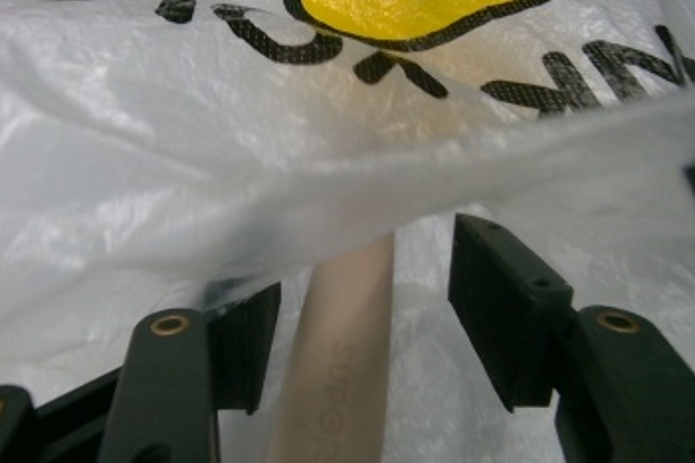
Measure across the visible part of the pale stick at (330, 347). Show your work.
Actual span ~ 1.8 cm
Edges: (294, 345), (389, 352)
Span in the image = sqrt((389 - 294)**2 + (352 - 345)**2) = 95 px
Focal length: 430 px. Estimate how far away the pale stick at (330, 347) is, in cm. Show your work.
Distance = focal length * actual span / span in the image = 430 * 1.8 / 95 = 8.1 cm
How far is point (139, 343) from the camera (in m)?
0.065
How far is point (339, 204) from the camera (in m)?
0.119
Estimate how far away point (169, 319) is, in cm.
7.1
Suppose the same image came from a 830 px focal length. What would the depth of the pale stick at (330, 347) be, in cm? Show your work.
Distance = focal length * actual span / span in the image = 830 * 1.8 / 95 = 15.7 cm
